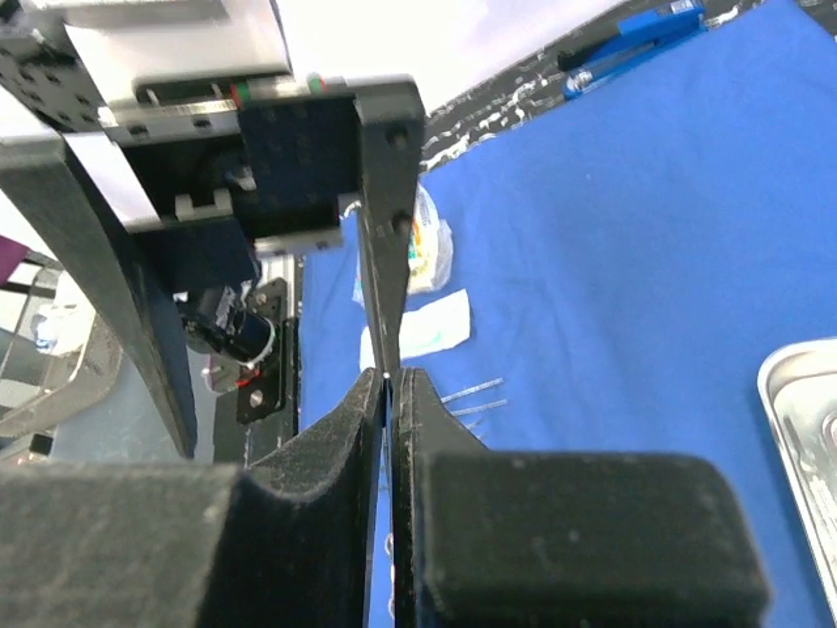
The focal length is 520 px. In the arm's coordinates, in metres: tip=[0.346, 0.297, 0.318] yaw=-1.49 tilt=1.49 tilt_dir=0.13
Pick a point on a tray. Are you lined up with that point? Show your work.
Tray: at (798, 378)
Going straight down, the gripper lands at: (598, 542)
Gap right in the image: about 0.152 m
Gap up in the image: about 0.082 m
Image right, in the arm's axes = (cos(yaw), sin(yaw)) = (cos(-1.49), sin(-1.49)) = (0.081, -0.997)
Image up, in the arm's axes = (-sin(yaw), cos(yaw)) = (0.997, 0.081)
Move = gap right * image right + gap up * image up = 0.152 * (0.081, -0.997) + 0.082 * (0.997, 0.081) = (0.094, -0.145) m
New position = tip + move = (0.346, 0.297) + (0.094, -0.145) = (0.440, 0.152) m
Distance to move = sqrt(0.094^2 + (-0.145)^2) = 0.173 m
Lined up (within 0.02 m)? 0.173 >= 0.02, so no
